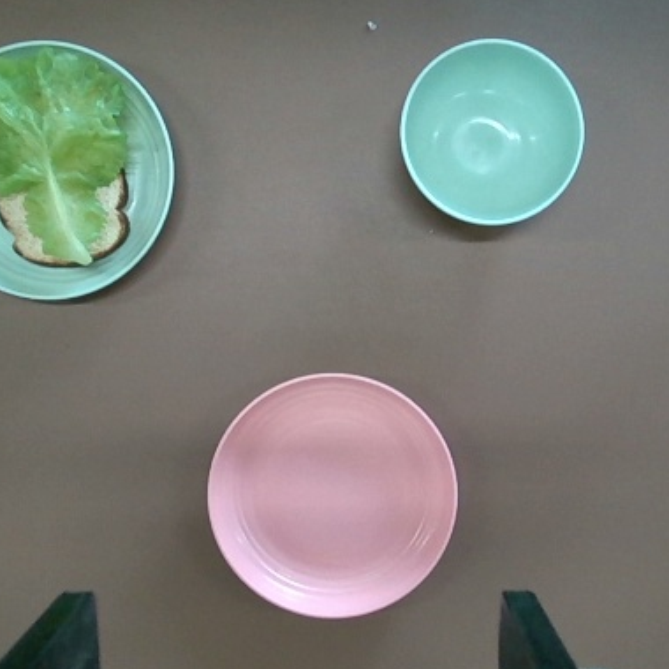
Along the tool's pointing axis, how far past the tip is the pink plate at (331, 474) (mm)?
About 396 millimetres
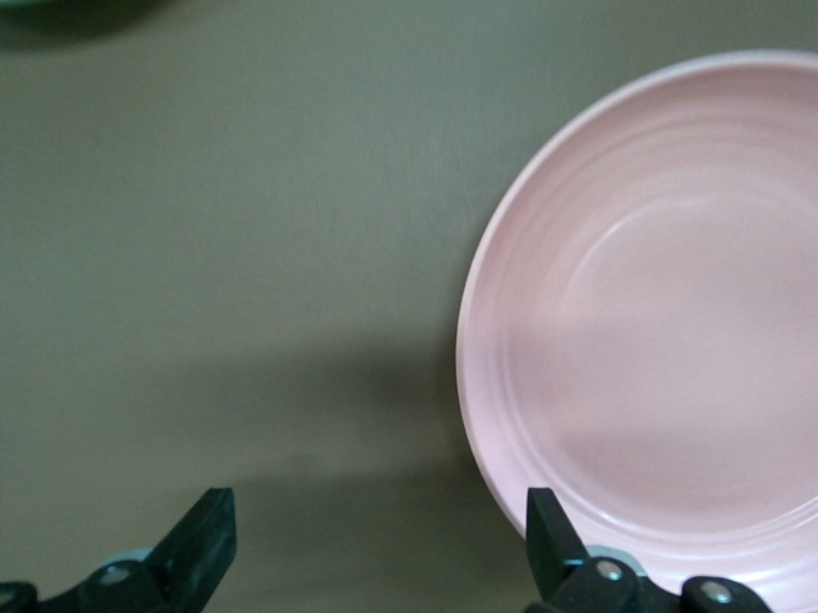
Along the tool's pointing axis, how far past the tip is the pink plate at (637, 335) (mm)?
About 31 millimetres
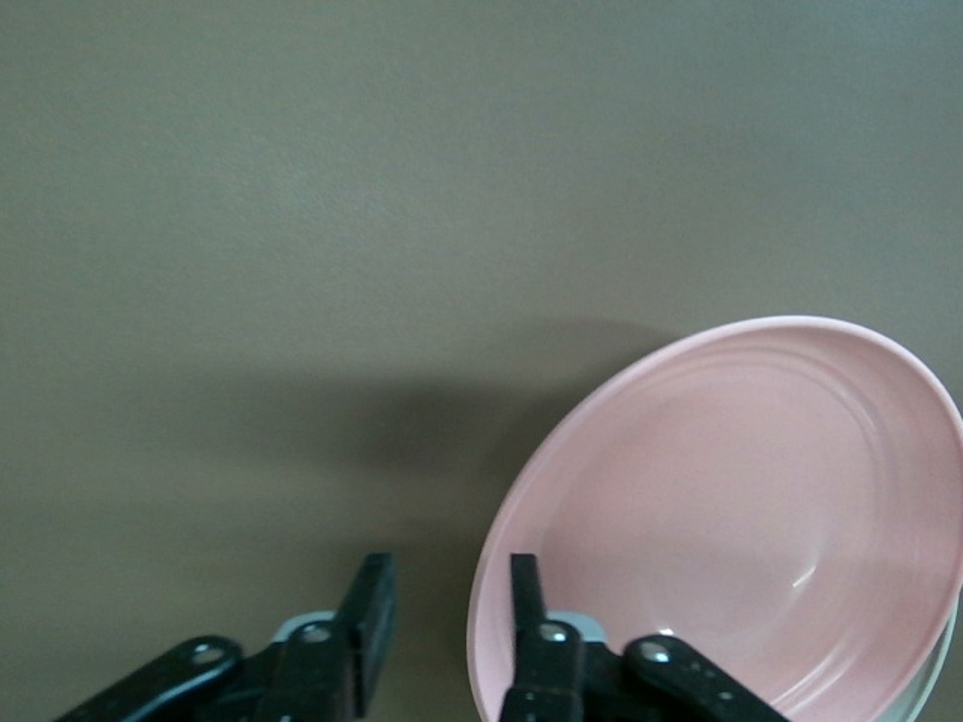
Along the tool's pointing axis, how far past the tip is the pink plate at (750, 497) (mm)?
About 62 millimetres
